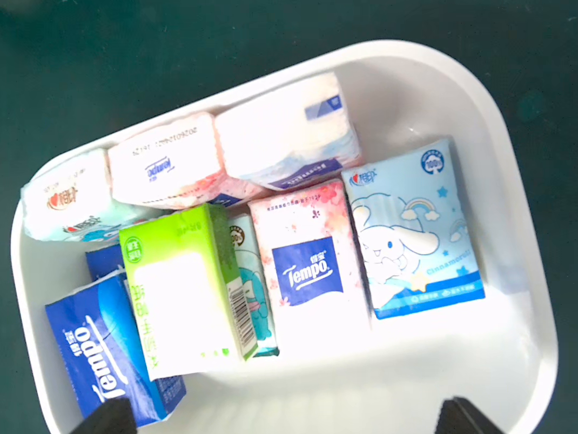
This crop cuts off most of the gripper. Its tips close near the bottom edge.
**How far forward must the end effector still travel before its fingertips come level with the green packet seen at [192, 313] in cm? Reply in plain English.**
It's 7.6 centimeters.

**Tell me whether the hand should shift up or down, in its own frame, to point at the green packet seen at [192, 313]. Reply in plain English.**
It's down.

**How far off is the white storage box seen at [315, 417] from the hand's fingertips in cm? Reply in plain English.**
11.9 centimeters.

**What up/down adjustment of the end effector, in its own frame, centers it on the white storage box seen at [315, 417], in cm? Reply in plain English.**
Move the gripper 9.2 centimeters down.

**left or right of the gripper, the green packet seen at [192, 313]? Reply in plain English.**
Left, judging by the image.

